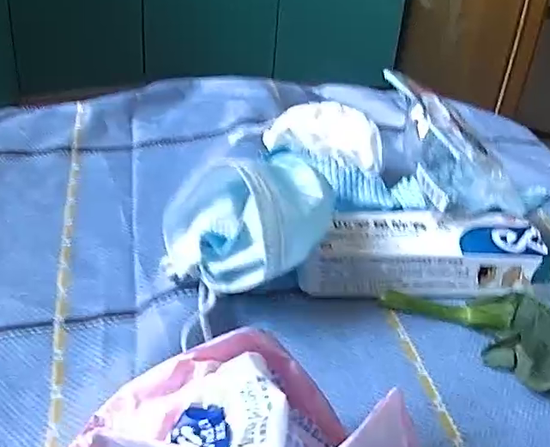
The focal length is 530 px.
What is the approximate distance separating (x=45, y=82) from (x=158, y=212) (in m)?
1.560

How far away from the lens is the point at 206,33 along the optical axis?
5.351 ft

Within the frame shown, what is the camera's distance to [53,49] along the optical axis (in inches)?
60.82

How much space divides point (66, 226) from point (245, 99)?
185 millimetres

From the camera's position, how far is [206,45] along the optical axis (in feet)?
5.426

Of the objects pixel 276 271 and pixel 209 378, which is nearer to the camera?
pixel 209 378

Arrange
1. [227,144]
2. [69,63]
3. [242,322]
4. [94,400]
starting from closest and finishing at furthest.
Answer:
1. [94,400]
2. [242,322]
3. [227,144]
4. [69,63]

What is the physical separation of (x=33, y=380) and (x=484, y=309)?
0.691 feet

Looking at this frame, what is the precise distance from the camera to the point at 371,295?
0.810 feet

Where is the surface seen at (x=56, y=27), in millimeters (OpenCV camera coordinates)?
(-673, -663, 1504)

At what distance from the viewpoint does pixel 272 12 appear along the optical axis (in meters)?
1.627

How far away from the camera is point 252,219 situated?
0.200 m

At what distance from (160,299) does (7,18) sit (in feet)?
5.138

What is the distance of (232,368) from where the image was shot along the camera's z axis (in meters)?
0.103

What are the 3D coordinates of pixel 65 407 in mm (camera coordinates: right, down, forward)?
(-81, 68, 180)

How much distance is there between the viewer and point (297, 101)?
42.5 centimetres

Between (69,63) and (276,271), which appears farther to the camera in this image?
(69,63)

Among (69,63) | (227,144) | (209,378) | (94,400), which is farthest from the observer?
(69,63)

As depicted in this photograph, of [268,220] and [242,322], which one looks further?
[242,322]

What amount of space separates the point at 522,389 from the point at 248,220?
5.65 inches

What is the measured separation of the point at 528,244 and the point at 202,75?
1.581 meters

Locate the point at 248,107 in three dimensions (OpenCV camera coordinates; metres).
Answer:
(-0.019, -0.089, 0.393)

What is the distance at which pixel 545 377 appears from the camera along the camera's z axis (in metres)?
0.210
